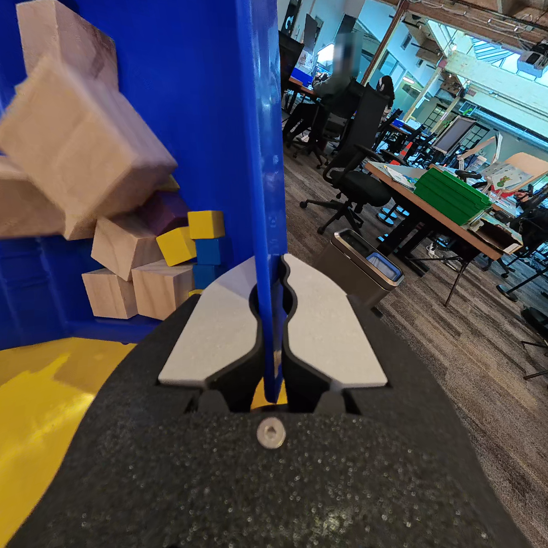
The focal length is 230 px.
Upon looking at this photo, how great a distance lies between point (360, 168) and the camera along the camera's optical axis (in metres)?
4.290

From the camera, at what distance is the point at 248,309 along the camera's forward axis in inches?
3.41

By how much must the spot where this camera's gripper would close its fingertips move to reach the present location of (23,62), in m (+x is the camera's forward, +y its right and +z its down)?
(0.013, -0.169, -0.134)

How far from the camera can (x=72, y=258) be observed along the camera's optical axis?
0.189 metres

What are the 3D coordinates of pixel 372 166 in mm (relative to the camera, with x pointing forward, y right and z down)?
(1229, 524, -575)

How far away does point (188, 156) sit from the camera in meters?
0.170

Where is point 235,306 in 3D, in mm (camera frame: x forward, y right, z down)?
(88, -15, 12)

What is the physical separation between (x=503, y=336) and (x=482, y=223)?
168.4cm

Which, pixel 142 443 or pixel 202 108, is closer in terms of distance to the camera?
pixel 142 443

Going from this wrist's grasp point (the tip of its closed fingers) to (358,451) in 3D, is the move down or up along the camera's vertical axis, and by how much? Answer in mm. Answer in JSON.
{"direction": "down", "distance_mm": 46}

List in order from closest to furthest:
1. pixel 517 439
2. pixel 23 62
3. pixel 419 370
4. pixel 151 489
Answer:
pixel 151 489
pixel 419 370
pixel 23 62
pixel 517 439

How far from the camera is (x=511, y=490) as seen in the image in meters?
1.058

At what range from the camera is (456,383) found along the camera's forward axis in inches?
54.96

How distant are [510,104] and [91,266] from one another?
7.583 m

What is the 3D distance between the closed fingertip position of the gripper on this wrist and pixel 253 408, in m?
0.169

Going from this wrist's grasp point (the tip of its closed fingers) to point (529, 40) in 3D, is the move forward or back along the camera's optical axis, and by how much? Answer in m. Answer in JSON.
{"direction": "forward", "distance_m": 4.216}

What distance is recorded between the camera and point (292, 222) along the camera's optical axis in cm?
194.2

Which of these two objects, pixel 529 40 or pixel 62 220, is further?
pixel 529 40

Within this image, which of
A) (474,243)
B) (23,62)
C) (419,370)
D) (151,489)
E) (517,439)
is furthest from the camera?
(517,439)

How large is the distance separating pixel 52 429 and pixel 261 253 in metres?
0.211

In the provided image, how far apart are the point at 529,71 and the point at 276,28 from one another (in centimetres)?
772.3

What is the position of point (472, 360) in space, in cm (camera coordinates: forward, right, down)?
(162.2, 140.2, 60.7)

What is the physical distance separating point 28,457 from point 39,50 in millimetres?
258

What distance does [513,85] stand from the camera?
15.584 ft

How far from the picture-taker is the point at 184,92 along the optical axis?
159mm

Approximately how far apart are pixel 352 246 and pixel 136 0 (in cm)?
131.0
